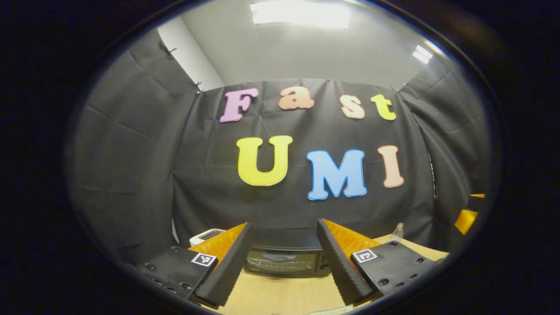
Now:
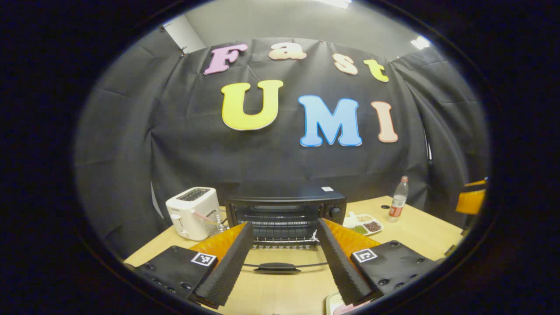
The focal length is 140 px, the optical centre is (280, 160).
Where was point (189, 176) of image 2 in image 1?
[209, 220]
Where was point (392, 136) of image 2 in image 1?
[397, 180]
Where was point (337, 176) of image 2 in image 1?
[342, 222]
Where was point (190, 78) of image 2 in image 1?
[207, 124]
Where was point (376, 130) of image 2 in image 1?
[381, 177]
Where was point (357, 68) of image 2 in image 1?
[364, 109]
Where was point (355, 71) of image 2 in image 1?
[362, 113]
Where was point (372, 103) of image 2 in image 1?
[378, 149]
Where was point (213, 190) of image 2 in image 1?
hidden
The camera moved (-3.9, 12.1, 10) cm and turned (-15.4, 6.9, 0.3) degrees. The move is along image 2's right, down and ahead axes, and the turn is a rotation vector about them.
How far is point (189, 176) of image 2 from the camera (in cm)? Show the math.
Same point in image 1: (209, 220)
Lens distortion: too large to triangulate
Depth by eye: about 67.5 cm
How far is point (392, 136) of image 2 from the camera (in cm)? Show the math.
Same point in image 1: (397, 180)
Lens distortion: too large to triangulate
Depth by eye: about 70.1 cm
